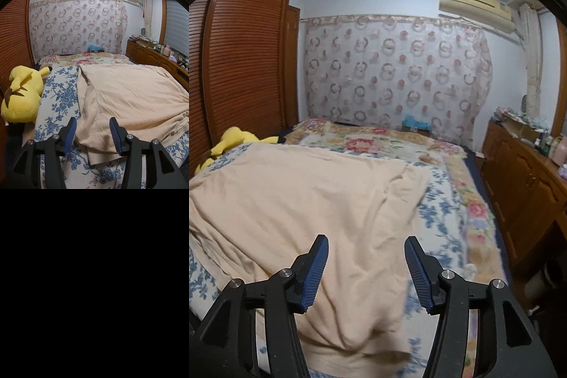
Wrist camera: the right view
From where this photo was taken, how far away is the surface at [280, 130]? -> 1310mm, roughly.
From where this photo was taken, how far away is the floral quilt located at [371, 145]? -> 1232mm, roughly.
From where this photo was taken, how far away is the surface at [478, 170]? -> 1165mm, roughly.
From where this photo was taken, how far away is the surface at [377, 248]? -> 212mm, roughly.
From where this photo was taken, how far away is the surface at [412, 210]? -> 274mm, roughly.
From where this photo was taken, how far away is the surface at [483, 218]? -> 711mm, roughly.
